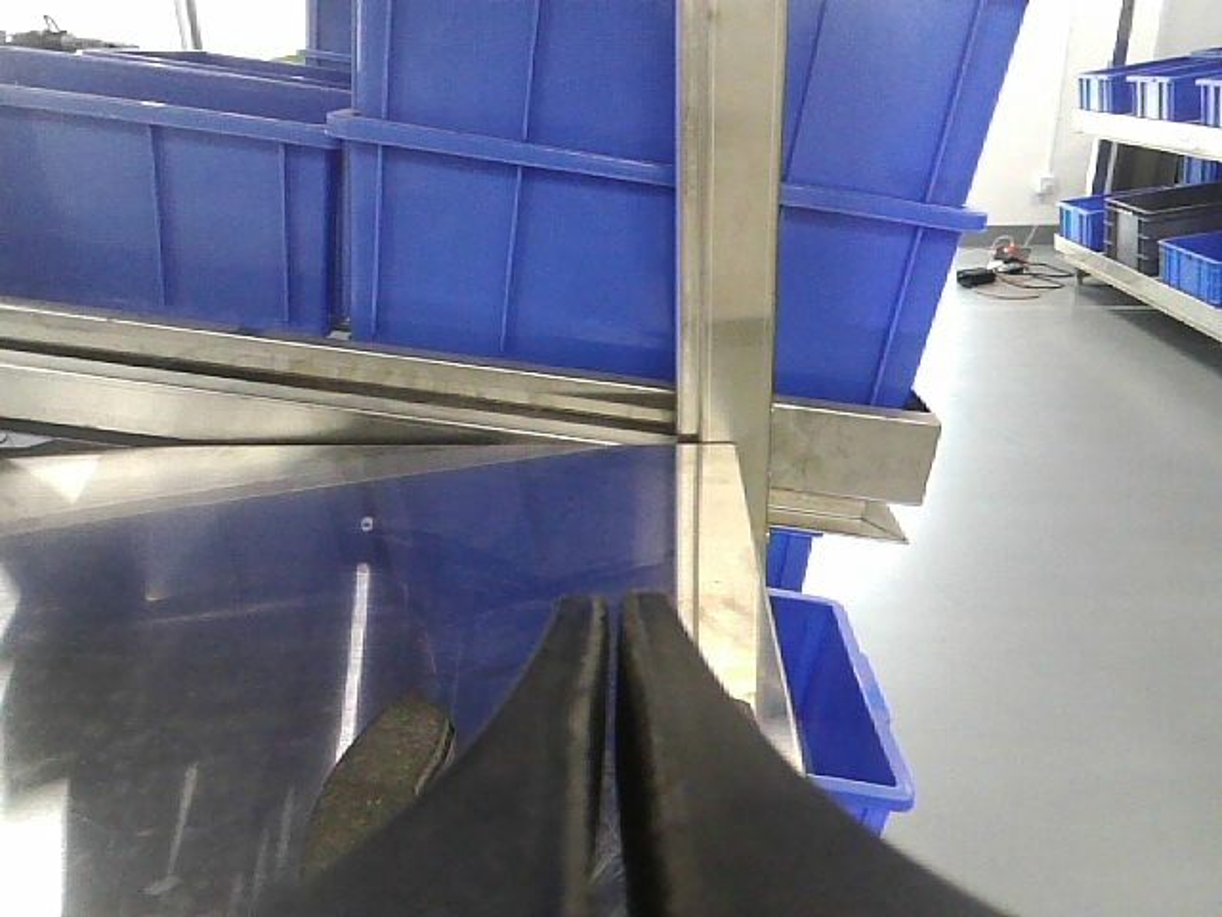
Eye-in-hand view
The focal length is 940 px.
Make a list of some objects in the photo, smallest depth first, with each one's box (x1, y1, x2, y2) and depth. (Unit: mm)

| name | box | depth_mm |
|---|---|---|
| metal shelf | [0, 296, 941, 541] | 656 |
| blue plastic bin | [332, 0, 1025, 407] | 668 |
| blue plastic bin | [0, 48, 346, 334] | 726 |
| blue plastic bin | [769, 590, 915, 833] | 1097 |

